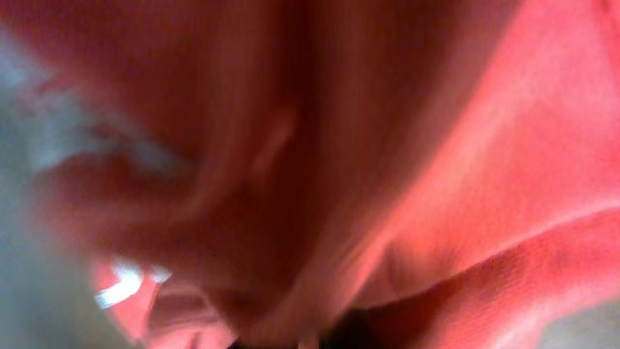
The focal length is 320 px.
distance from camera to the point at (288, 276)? approx. 8.9 cm
